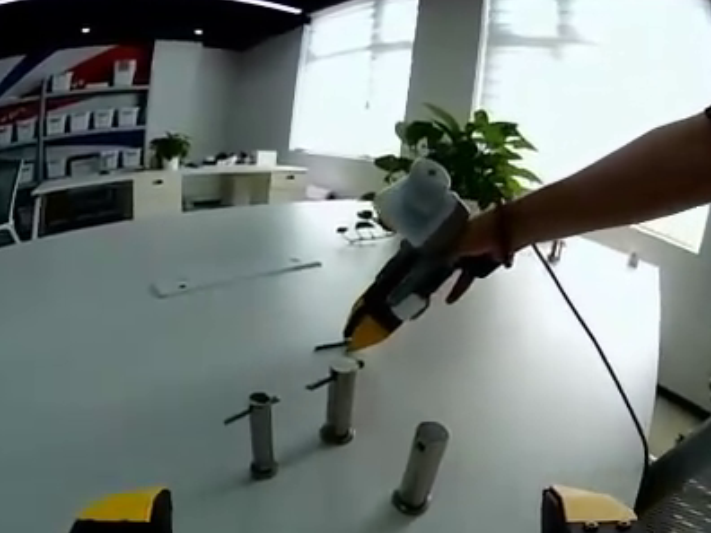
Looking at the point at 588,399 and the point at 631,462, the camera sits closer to the point at 631,462.
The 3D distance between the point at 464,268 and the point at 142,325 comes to 14.4 inches.
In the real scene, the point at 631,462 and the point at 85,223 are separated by 167.2 inches, point to point.
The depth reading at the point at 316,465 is 9.3 inches.
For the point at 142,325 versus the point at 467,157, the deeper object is the point at 467,157.
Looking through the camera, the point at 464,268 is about 14.6 inches away.
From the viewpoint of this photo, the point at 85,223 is 124.6 inches away.
